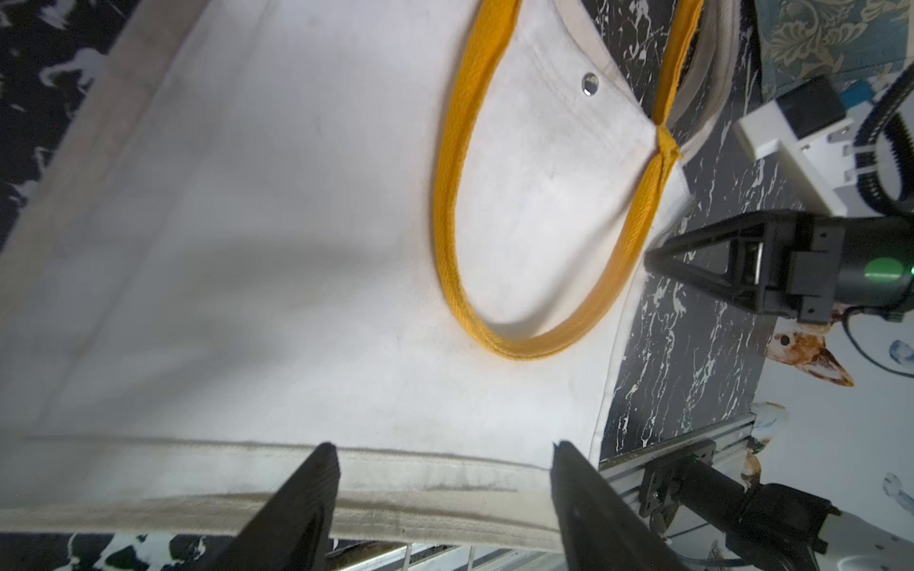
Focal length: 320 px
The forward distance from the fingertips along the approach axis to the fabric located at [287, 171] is 71 mm.
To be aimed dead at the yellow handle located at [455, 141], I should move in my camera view up.
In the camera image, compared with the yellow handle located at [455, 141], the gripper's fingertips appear lower.
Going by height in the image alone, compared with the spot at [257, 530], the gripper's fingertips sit higher.
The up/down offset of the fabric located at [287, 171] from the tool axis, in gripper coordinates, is 66 mm up.
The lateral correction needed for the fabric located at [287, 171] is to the left.
